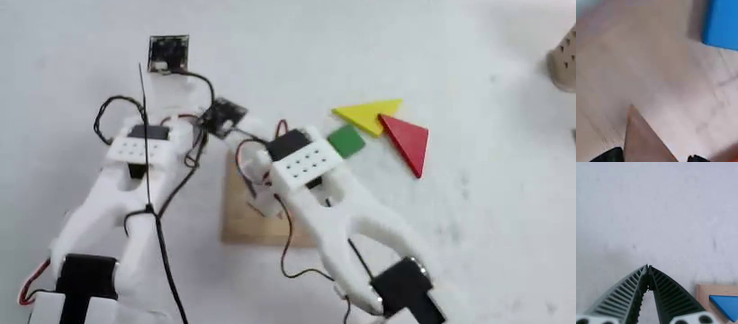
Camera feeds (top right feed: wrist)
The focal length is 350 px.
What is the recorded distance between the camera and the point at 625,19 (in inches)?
5.46

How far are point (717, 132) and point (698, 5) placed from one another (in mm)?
53

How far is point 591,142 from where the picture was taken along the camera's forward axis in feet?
0.49

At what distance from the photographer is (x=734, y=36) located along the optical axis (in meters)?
0.13

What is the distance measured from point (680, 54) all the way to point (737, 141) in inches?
1.79

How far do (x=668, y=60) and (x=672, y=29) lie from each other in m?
0.01

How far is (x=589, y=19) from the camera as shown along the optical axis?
0.450ft

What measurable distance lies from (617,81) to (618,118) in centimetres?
1.6

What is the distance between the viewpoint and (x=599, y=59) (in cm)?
14.2

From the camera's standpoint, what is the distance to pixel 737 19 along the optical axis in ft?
0.43

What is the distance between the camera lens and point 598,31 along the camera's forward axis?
13.9 centimetres

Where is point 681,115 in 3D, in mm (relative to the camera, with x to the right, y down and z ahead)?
(10, 15, 148)

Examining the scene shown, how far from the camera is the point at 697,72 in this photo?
144 millimetres

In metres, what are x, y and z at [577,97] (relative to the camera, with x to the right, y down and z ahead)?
(-0.033, 0.007, 0.144)

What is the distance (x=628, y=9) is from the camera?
5.38 inches

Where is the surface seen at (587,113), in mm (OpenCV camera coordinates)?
(-29, 14, 146)

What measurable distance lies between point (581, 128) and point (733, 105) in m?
0.07

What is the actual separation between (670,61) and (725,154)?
0.157 ft
